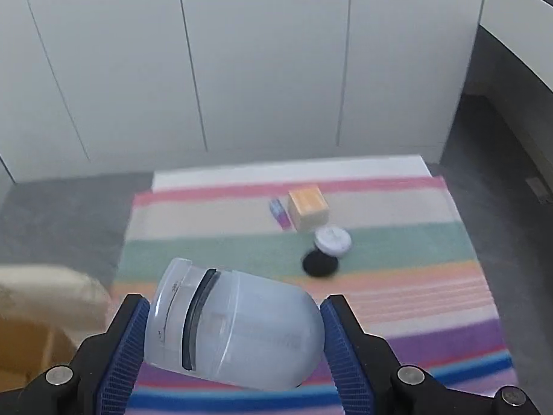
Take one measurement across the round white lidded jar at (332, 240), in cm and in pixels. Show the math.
Actual span ≈ 6.0 cm
Endpoints: (314, 233), (350, 247)
Span in the image = √((350 - 314)² + (247 - 233)²) = 39 px
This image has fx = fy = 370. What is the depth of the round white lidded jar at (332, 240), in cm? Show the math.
Depth = focal length · actual span / span in the image = 370 · 6.0 / 39 = 56.9 cm
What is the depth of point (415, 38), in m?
0.941
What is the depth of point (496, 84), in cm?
151.6
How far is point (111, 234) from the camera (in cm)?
123.0
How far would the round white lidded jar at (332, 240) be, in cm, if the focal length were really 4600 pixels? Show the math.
Depth = focal length · actual span / span in the image = 4600 · 6.0 / 39 = 707.7 cm
